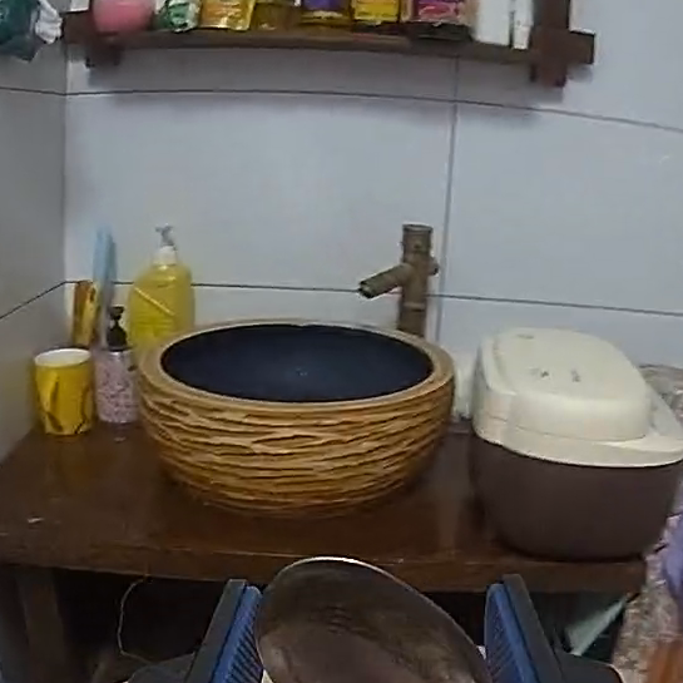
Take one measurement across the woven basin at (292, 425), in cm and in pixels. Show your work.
Physical span ≈ 35.2 cm
Edge pixels: (139, 418), (450, 418)
Span in the image = 450 − 139 = 311 px
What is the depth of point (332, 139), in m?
1.09
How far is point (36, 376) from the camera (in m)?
1.01
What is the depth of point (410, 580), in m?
0.78
